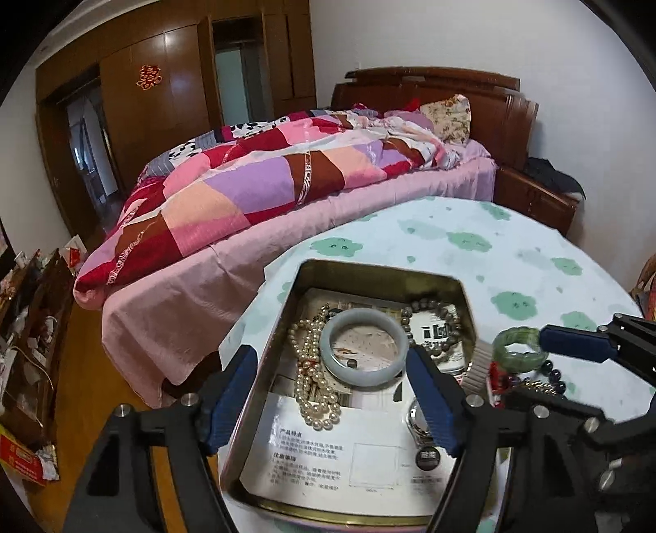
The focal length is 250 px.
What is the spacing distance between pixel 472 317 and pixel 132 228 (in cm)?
85.6

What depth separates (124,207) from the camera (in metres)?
0.88

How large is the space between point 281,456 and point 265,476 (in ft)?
0.06

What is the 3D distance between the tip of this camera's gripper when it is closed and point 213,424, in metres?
0.08

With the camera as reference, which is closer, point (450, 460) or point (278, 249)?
point (450, 460)

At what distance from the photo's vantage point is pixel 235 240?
2.115ft

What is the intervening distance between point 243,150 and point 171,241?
499 millimetres

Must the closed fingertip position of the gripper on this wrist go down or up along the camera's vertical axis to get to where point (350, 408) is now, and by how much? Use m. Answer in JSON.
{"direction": "down", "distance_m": 0.058}

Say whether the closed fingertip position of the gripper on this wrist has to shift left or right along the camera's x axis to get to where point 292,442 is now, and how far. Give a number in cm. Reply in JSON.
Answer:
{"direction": "left", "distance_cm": 2.5}

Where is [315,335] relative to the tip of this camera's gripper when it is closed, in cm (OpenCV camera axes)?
(-1.2, 0.9, 7.5)

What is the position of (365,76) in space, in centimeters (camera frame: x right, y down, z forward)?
(34.1, -198.1, 181.7)

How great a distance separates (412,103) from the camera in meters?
1.41

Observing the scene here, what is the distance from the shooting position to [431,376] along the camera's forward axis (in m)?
0.09

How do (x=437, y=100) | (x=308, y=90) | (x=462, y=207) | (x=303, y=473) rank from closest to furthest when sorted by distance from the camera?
1. (x=303, y=473)
2. (x=462, y=207)
3. (x=437, y=100)
4. (x=308, y=90)

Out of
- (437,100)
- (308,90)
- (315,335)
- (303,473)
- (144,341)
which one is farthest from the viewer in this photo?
(308,90)

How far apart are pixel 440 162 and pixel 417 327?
1074mm

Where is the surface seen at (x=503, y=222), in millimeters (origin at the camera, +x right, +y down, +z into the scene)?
(298, -103, 351)

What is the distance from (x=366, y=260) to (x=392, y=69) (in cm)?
225.1

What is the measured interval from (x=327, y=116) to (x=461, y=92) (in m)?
0.97

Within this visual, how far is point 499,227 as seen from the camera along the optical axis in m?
0.34

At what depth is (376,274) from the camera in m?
0.23

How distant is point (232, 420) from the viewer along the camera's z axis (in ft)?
0.26

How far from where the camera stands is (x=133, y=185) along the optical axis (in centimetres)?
212.9

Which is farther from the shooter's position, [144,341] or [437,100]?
[437,100]

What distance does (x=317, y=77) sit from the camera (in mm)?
2533

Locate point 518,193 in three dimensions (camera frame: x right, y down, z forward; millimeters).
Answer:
(1068, -506, 1074)

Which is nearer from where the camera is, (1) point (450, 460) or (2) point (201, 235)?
(1) point (450, 460)
